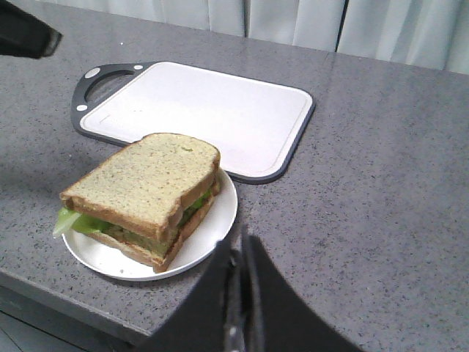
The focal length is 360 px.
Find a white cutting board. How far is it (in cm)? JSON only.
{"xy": [254, 120], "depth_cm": 53.6}
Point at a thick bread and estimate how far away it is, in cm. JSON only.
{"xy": [141, 191], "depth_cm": 33.6}
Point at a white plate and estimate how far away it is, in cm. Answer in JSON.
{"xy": [101, 258], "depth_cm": 35.6}
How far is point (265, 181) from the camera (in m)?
0.440
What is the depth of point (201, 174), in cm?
35.8
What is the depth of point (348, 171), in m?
0.463
